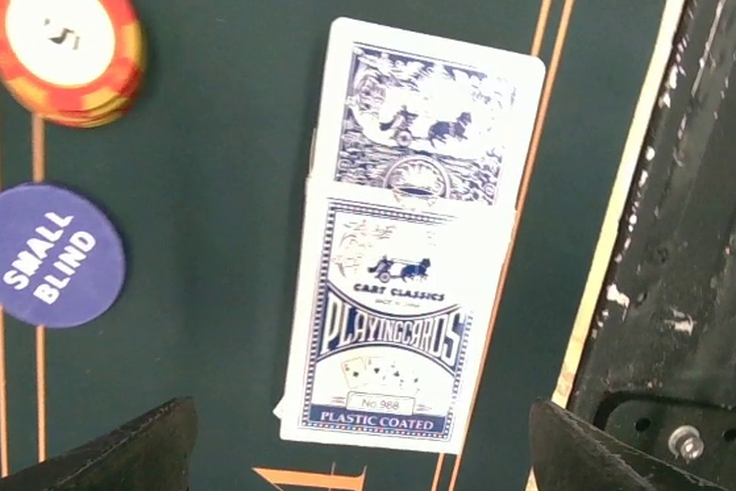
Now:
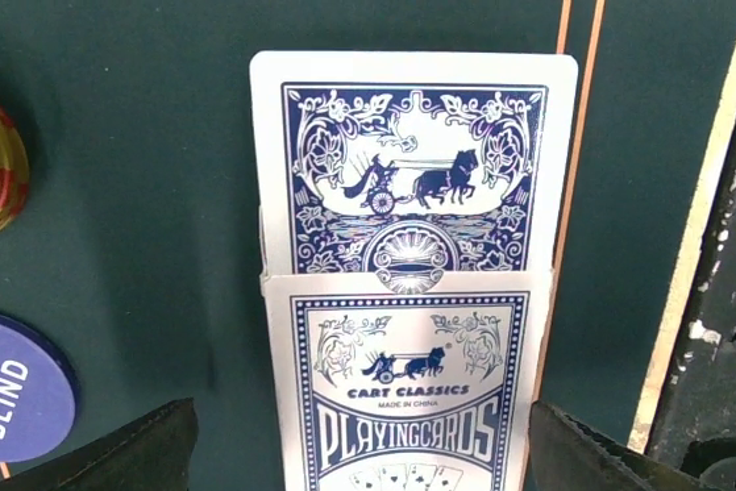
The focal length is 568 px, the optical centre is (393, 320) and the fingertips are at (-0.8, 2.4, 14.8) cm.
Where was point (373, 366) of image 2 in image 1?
[376, 266]
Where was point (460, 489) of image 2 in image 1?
[426, 388]
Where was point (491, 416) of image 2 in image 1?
[458, 324]
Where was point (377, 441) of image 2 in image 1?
[368, 333]
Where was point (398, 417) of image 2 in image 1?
[388, 314]
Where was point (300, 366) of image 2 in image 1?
[322, 257]
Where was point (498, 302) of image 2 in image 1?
[474, 228]
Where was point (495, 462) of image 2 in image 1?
[457, 367]
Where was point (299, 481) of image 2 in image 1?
[301, 361]
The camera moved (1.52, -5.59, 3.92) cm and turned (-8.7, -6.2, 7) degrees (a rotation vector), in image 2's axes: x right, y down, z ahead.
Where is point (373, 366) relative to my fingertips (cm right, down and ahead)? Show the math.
Same point in image 1: (376, 266)
Lens distortion: small
Corrected for the turn = (376, 266) rotated by (8.7, 6.2, -7) degrees = (426, 176)
Parallax in y = 176 − 366 = -190 px
Pixels from centre = 176 − 320 = -144 px
Depth = (focal length × move down − pixels from centre × move ahead) / parallax = (568 × (-5.59) − (-144) × 3.92) / (-190) = (-3175.12 − (-564.48)) / (-190) = -2610.64 / (-190) = 13.7 cm
Right of the camera = (x − centre x) × depth / focal length = (373 − 393) × 13.7 / 568 = -0.5 cm
Down from the camera = (y − centre y) × depth / focal length = (366 − 320) × 13.7 / 568 = 1.1 cm
Offset = (right, down, depth) − fingertips = (-0.5, 1.1, 13.7) − (-0.8, 2.4, 14.8) = (0.3, -1.3, -1.1) cm
Is that point where the fingertips would close? maybe
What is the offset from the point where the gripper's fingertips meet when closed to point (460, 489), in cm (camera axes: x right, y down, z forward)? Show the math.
Same point in image 1: (426, 388)
Lens distortion: small
Corrected for the turn = (426, 388) rotated by (8.7, 6.2, -7) degrees = (491, 294)
Parallax in y = 294 − 489 = -195 px
Pixels from centre = 294 − 320 = -26 px
Depth = (focal length × move down − pixels from centre × move ahead) / parallax = (568 × (-5.59) − (-26) × 3.92) / (-195) = (-3175.12 − (-101.92)) / (-195) = -3073.2 / (-195) = 15.8 cm
Right of the camera = (x − centre x) × depth / focal length = (460 − 393) × 15.8 / 568 = 1.9 cm
Down from the camera = (y − centre y) × depth / focal length = (489 − 320) × 15.8 / 568 = 4.7 cm
Offset = (right, down, depth) − fingertips = (1.9, 4.7, 15.8) − (-0.8, 2.4, 14.8) = (2.7, 2.3, 1.0) cm
Is that point where the fingertips would close? no
